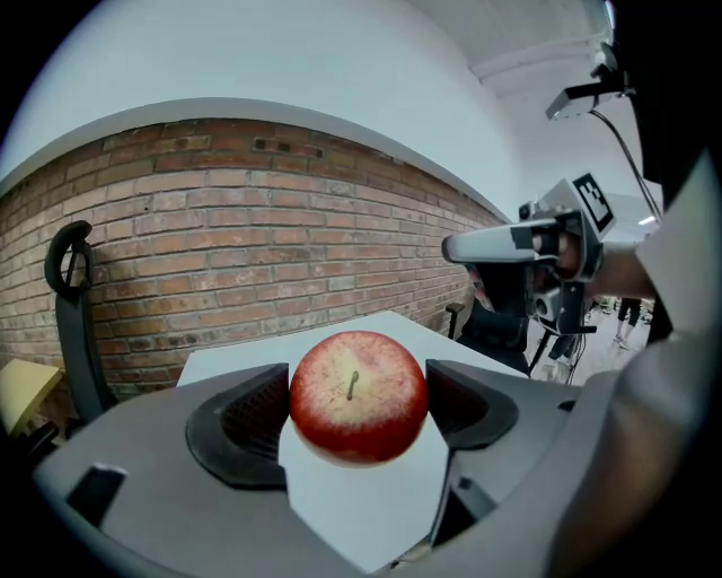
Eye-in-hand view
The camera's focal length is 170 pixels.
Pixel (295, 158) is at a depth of 436 mm.
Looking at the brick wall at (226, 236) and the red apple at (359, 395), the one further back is the brick wall.
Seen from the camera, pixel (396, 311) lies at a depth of 826 mm.
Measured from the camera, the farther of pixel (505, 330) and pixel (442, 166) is pixel (505, 330).
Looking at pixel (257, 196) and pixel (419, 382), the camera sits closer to pixel (419, 382).
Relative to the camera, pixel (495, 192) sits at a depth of 1058 mm.
